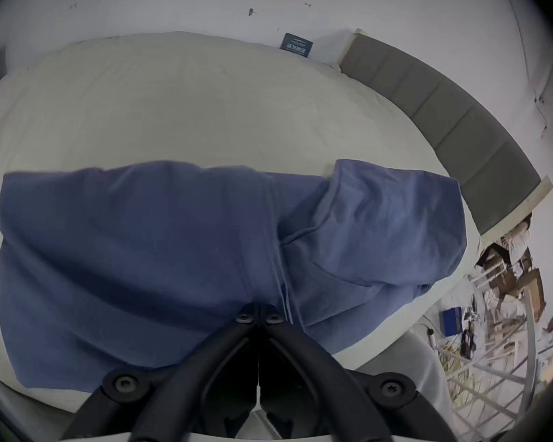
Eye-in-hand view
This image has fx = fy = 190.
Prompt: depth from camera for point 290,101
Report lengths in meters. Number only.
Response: 0.296

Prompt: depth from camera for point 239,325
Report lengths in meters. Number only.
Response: 0.081

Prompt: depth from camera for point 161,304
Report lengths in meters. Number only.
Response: 0.098

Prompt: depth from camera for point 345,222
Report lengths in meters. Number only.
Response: 0.167

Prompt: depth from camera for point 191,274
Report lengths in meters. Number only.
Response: 0.110

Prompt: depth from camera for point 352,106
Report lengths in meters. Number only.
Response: 0.421

